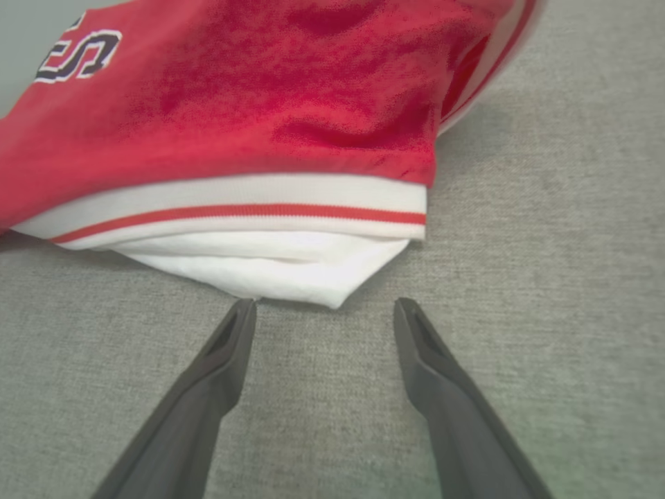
<question>Measure how far pixel (506,455) and pixel (99,278) are from each other. In millimetres, please. A rough figure will do.</question>
<answer>about 155 millimetres</answer>
<question>what is distance of pixel (506,455) to the camera
In millimetres, please. A rough figure will do.</question>
<answer>about 59 millimetres</answer>
<question>What is the Euclidean distance between pixel (440,249) and pixel (657,430)? In millimetres, please. A rough figure will do.</question>
<answer>about 69 millimetres</answer>
<question>Tell me how far into the scene pixel (12,169) sits, measured from the camera. In millimetres, please. A rough figure will do.</question>
<answer>about 108 millimetres</answer>
<question>From the camera, how far is pixel (12,326)? In millimetres, please. A rough figure will do.</question>
<answer>about 138 millimetres</answer>
<question>Tell me whether pixel (440,249) is closer to the camera than pixel (99,278).</question>
<answer>yep</answer>
<question>Work out how far pixel (204,445) is from the camera's viewpoint. In millimetres, please. A rough figure will do.</question>
<answer>about 64 millimetres</answer>
<question>In the actual world, pixel (204,445) is how far from pixel (12,326)? In millimetres, please. A rough figure will do.</question>
<answer>about 137 millimetres</answer>
